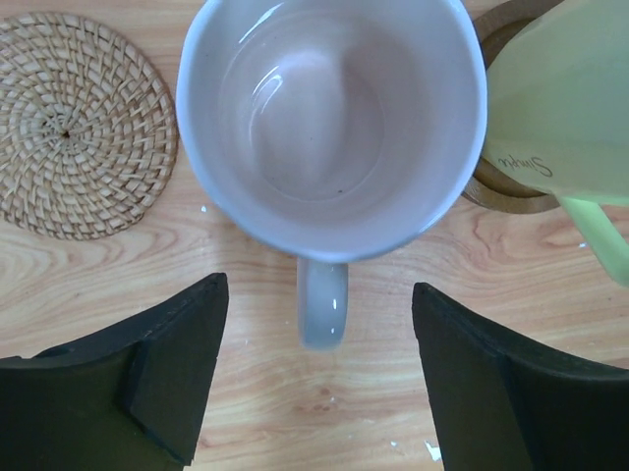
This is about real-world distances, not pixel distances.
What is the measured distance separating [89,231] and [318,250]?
0.144 m

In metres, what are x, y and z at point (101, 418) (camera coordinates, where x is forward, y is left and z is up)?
(0.066, 0.038, -0.031)

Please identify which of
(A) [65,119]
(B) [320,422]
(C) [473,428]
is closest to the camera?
(C) [473,428]

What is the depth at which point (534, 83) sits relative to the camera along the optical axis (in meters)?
0.130

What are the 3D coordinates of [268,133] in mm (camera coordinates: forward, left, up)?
(185, 25, 51)

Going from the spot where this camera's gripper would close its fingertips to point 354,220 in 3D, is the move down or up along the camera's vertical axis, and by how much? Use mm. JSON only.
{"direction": "up", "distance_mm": 25}

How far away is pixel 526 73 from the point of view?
0.445ft

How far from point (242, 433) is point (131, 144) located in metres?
0.174

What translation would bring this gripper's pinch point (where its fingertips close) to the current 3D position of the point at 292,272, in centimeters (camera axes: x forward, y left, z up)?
(6.4, 1.5, 0.0)

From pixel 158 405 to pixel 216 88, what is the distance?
94 millimetres

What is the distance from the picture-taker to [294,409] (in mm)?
228

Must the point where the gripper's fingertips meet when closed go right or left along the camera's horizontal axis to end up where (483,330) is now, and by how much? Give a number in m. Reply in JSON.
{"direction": "right", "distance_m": 0.041}

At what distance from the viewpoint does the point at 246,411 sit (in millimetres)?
226

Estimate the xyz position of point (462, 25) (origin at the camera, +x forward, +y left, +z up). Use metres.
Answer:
(0.103, -0.039, 0.058)

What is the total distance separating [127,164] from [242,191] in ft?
0.340

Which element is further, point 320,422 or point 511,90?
point 320,422

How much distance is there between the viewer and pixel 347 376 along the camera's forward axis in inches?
8.97

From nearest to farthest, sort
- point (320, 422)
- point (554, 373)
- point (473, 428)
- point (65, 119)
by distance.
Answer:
point (554, 373)
point (473, 428)
point (65, 119)
point (320, 422)

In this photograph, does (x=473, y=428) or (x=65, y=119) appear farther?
(x=65, y=119)

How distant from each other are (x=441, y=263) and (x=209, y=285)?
14.0cm

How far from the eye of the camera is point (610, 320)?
0.238m

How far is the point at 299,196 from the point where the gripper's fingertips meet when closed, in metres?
0.058

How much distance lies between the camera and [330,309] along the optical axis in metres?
0.126

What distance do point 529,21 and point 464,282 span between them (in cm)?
14.1

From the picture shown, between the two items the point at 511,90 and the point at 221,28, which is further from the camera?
the point at 511,90

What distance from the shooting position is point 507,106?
14.9cm

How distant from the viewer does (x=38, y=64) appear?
17.8 cm
